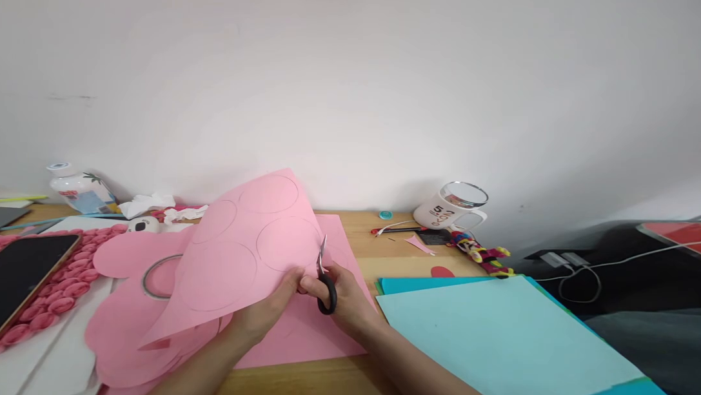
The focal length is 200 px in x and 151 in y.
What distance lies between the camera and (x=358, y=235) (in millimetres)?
455

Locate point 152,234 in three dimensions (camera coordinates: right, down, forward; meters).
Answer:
(-0.329, 0.084, 0.278)

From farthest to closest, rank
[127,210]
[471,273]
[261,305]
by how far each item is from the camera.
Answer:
[471,273] → [127,210] → [261,305]

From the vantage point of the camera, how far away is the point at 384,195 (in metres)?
0.61

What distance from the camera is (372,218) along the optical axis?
0.52 metres

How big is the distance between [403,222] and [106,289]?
544 mm

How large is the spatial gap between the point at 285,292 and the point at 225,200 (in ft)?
0.60

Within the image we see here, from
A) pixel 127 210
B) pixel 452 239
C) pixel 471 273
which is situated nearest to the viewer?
pixel 127 210

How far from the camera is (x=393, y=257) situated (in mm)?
427

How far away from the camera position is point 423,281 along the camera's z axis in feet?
1.31

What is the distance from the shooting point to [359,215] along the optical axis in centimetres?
51.1

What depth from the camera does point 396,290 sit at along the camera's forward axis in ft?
1.20

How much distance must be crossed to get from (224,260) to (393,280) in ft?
0.94

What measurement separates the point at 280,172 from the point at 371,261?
27.1cm

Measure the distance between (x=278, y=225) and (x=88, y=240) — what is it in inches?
12.09

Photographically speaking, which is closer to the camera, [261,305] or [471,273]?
[261,305]

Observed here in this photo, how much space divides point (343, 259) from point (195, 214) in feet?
1.03

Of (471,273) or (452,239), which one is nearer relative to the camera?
(471,273)

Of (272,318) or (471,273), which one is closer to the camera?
(272,318)

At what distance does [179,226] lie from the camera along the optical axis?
320mm

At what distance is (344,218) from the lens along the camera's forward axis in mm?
488

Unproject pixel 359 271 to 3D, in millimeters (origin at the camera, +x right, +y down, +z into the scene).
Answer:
(11, 169, 376)

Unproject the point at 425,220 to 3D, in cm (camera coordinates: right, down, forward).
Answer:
(15.9, 6.7, 52.5)
